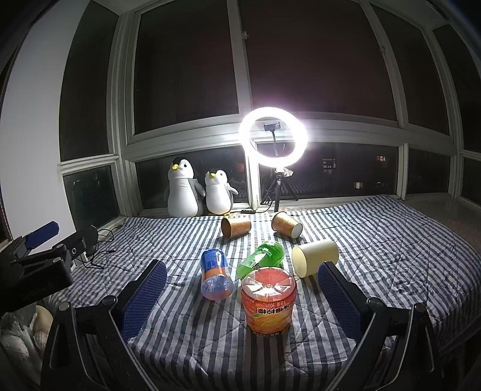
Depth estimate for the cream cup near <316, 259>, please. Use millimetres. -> 371 mm
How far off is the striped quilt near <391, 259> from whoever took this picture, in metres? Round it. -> 0.37 m
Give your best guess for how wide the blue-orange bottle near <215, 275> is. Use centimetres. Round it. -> 6 cm
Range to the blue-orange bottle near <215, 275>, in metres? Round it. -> 0.34 m
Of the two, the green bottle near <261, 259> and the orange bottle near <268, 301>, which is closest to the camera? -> the orange bottle
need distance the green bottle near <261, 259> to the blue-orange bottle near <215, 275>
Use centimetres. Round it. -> 11 cm
